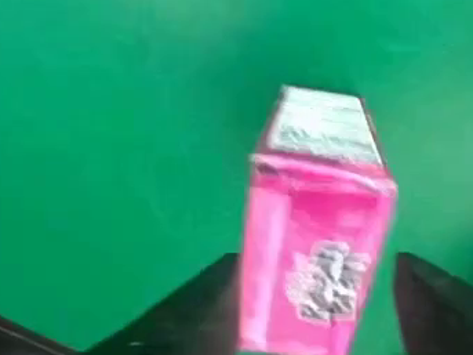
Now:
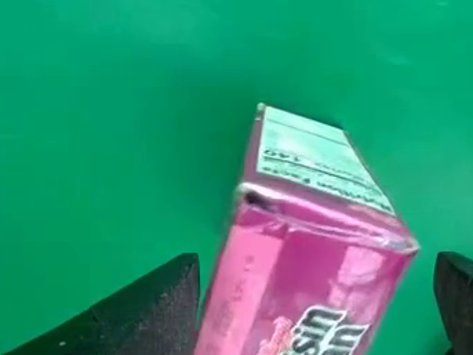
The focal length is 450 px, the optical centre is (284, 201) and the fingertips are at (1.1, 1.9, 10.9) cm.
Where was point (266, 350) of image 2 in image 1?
[292, 279]
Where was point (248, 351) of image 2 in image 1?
[279, 282]
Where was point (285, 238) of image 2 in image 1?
[292, 194]
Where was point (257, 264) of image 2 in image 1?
[274, 215]
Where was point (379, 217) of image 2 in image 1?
[368, 171]
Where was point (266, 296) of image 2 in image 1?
[285, 238]
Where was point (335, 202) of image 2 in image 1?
[331, 163]
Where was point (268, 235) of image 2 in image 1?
[279, 193]
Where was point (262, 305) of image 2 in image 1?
[283, 246]
